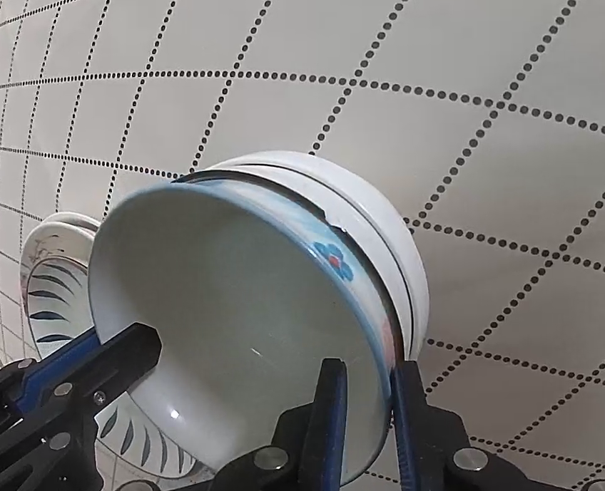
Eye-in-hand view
point x=369, y=78 depth from viewpoint:
176 millimeters
which farther point x=333, y=479 or point x=46, y=230:
point x=46, y=230
estimated 3D distance, point x=46, y=230 to point x=284, y=86:
178 millimeters
distance point x=369, y=78 to point x=371, y=37:
18 millimeters
point x=384, y=214 z distance from camera:
146 millimeters
point-to-point distance point x=384, y=214–point x=333, y=479:
92 millimeters
